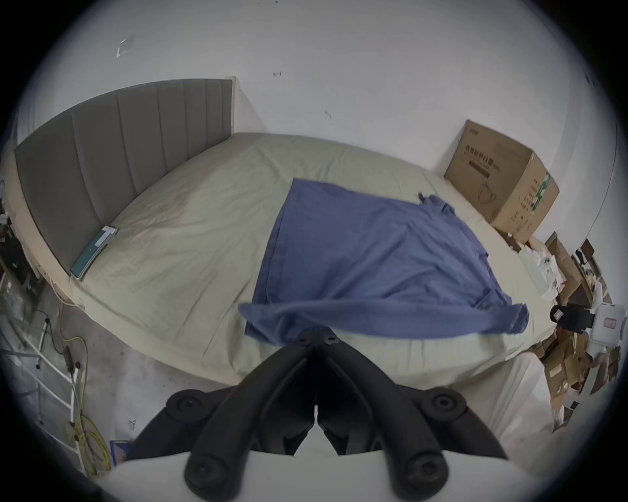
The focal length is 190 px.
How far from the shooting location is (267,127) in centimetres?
96.7

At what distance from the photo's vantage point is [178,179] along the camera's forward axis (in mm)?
466

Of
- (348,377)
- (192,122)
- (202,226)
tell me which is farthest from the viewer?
(192,122)

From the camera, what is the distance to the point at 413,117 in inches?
33.41

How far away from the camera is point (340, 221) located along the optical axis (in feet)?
1.363

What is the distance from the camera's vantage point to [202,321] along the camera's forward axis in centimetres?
21.0

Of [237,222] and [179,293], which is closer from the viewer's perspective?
[179,293]

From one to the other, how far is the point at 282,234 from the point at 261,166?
1.177 ft

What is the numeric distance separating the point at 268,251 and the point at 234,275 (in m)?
0.074

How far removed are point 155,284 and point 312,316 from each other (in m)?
0.258

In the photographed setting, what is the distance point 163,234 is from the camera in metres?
0.304

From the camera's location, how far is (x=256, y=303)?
0.797ft

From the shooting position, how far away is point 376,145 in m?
1.016

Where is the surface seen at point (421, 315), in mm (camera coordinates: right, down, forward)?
(172, 102, 256)

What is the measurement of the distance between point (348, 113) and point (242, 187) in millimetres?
869

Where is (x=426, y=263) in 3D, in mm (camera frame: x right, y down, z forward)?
(242, 25, 355)

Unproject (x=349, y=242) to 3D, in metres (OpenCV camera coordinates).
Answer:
(0.071, -0.020, 0.368)

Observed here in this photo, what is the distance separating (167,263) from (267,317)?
210mm

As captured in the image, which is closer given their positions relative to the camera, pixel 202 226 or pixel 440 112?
pixel 202 226

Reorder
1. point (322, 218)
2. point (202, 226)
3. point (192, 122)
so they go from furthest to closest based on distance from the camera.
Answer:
1. point (192, 122)
2. point (322, 218)
3. point (202, 226)

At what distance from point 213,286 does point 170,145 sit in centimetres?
61.4

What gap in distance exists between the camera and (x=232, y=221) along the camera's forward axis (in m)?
0.361

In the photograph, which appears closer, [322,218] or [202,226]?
[202,226]
